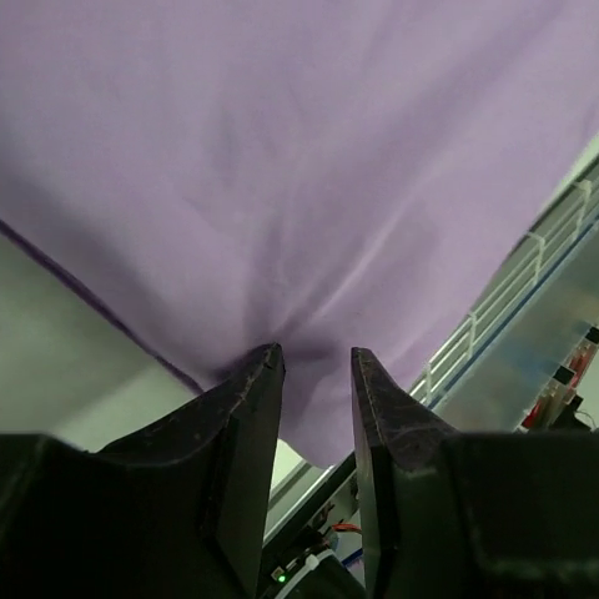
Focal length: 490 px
Tell me the sideways offset of the trousers at (x=318, y=150) relative to the end effector.
=> Estimate: 1 mm right.
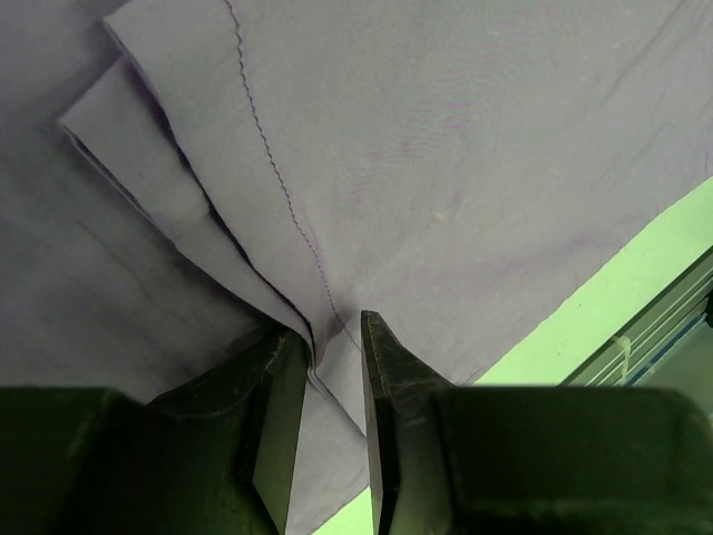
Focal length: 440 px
Tell me the sideways offset of the trousers at (x=446, y=134) relative to the end effector.
=> Estimate: 39 mm right.
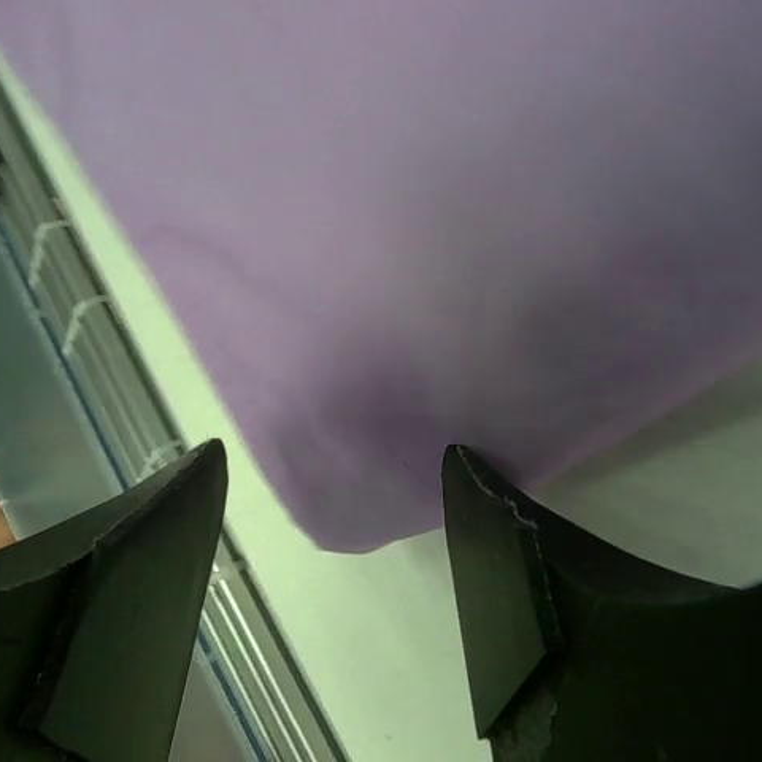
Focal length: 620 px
Tell me the sideways offset of the trousers at (x=454, y=207) relative to the end effector.
=> Estimate: 27 mm right.
